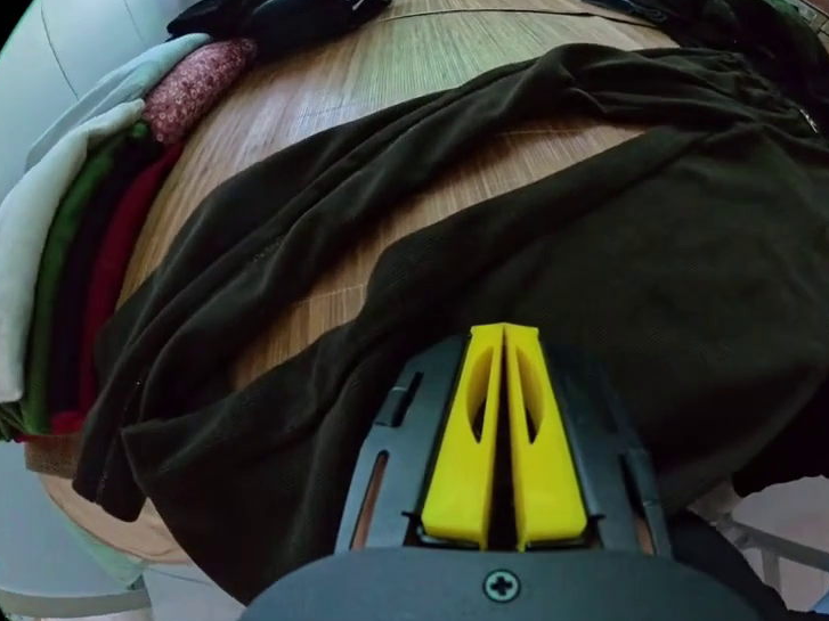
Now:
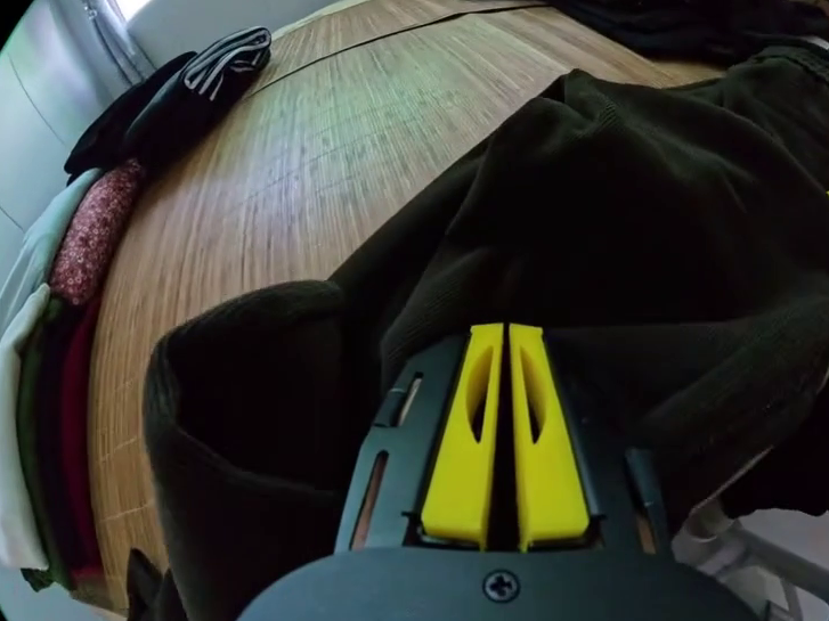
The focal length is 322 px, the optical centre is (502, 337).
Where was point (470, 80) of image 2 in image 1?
hidden
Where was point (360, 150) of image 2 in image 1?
hidden
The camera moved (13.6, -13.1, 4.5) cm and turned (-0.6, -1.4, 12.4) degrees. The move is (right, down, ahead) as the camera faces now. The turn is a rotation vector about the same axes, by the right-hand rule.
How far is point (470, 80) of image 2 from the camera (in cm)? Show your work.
In image 1: hidden, so can't triangulate
Estimated depth: about 32.8 cm
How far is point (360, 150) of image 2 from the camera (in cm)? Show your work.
In image 1: hidden, so can't triangulate
Estimated depth: about 28.4 cm
